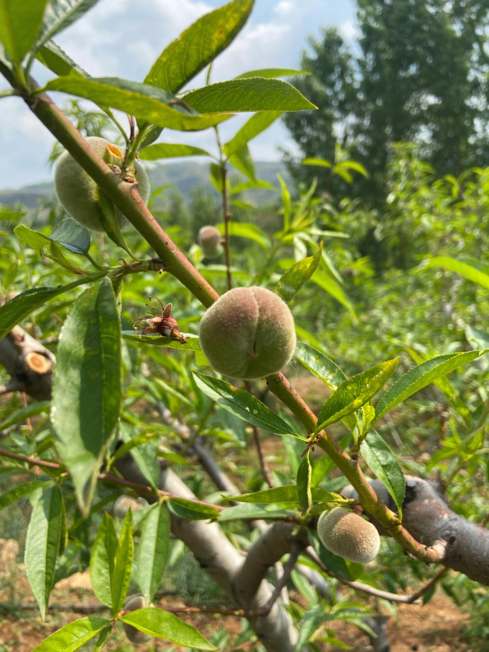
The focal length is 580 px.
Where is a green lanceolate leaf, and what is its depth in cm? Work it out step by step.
Position in the image: (86, 386)
Edge pixels: (83, 509), (96, 284)
Size in the image = √((96 − 83)² + (509 − 284)²) = 225 px
Real size ≈ 7.3 cm
Depth = focal length × real size / size in the image = 580 × 7.3 / 225 = 18.8 cm
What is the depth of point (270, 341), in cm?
23.3
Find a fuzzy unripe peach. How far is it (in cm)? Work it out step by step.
Position in the image: (86, 186)
Edge pixels: (61, 203), (138, 161)
Size in the image = √((138 − 61)² + (203 − 161)²) = 88 px
Real size ≈ 3.7 cm
Depth = focal length × real size / size in the image = 580 × 3.7 / 88 = 24.4 cm
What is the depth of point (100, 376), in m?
0.190
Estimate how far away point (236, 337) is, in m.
0.225
